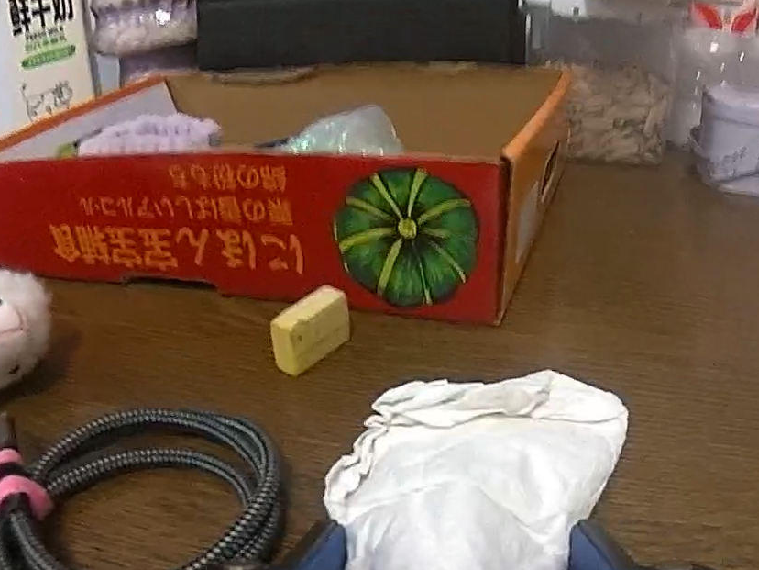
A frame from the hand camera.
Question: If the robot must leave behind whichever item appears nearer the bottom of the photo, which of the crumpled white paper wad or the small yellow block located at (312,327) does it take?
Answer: the small yellow block

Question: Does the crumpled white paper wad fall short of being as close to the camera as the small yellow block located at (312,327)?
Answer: no

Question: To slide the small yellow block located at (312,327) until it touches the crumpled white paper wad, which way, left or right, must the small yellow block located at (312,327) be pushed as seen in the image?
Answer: right

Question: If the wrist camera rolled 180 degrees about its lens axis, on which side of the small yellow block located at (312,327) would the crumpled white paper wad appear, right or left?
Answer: left

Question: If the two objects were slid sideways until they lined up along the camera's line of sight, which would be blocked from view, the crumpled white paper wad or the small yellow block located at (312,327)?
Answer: the small yellow block

